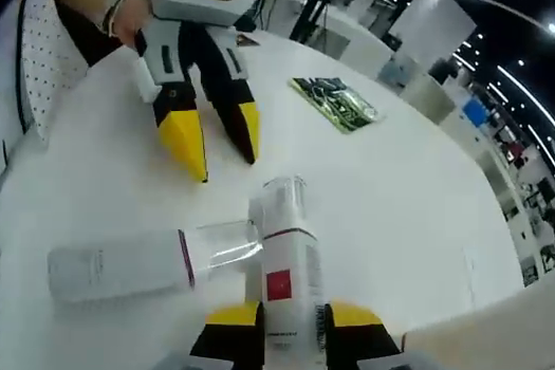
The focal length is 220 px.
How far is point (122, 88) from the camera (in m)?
0.165
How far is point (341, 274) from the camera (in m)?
0.174
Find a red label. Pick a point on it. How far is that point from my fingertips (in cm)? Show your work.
Where the fingertips would meet: at (311, 299), depth ≈ 12.8 cm
Red label: at (279, 283), depth ≈ 11.3 cm
Forward = object depth - fingertip depth = 11.3 - 12.8 = -1.5 cm
Right of the fingertips ≈ -1.8 cm
Down from the fingertips ≈ -1.5 cm
Distance = sqrt(forward^2 + right^2 + down^2) = sqrt((-1.5)^2 + (-1.8)^2 + (-1.5)^2) = 2.8 cm
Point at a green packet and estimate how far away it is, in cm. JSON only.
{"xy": [339, 104], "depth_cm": 31.2}
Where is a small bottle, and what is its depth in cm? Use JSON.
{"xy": [302, 315], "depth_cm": 10.1}
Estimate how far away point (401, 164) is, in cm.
31.6
